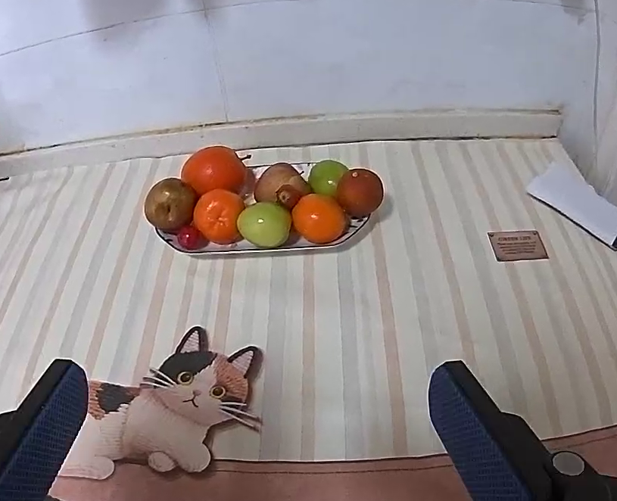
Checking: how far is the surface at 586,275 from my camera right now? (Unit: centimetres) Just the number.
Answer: 51.0
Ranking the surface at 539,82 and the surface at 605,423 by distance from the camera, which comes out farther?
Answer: surface at 539,82
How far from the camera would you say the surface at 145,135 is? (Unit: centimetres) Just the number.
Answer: 68.8
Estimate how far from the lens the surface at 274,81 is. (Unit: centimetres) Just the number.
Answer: 64.3
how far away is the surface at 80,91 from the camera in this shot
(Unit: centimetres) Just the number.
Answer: 62.7
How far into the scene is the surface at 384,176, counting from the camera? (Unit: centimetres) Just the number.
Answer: 65.0
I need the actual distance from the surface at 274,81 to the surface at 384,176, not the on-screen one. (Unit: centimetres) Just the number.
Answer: 20.7
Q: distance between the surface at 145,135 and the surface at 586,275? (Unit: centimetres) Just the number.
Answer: 66.1
